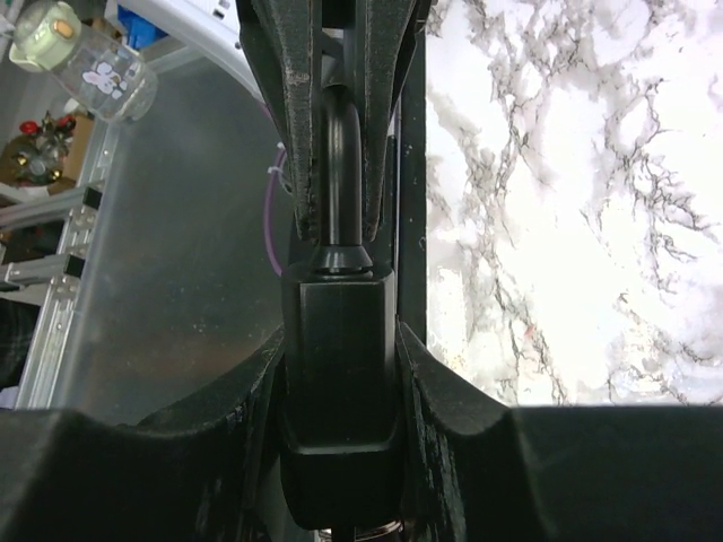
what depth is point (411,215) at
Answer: 0.465 m.
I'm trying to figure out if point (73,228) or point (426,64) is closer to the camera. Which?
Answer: Point (426,64).
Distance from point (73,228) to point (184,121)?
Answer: 0.255 m.
